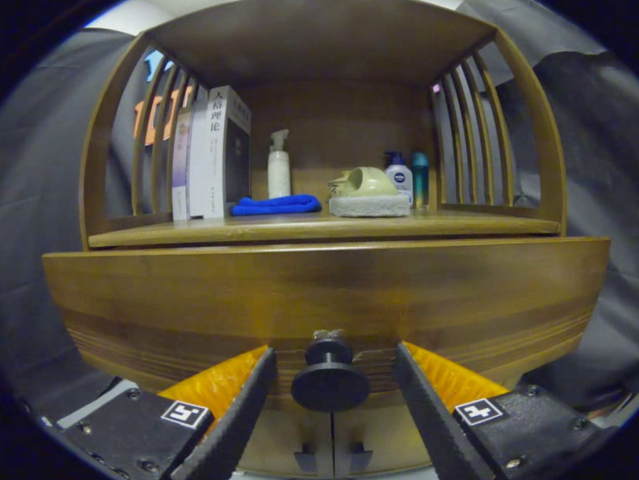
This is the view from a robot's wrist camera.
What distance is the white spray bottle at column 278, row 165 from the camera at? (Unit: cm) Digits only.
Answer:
48.1
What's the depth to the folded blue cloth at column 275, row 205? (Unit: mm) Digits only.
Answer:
395
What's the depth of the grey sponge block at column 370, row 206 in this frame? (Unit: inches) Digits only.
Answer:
8.9
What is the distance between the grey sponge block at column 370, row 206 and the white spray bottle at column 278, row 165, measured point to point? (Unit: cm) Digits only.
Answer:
31.5
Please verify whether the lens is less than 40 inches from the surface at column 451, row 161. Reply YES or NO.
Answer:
YES
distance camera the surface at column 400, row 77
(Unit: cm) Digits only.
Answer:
45.7
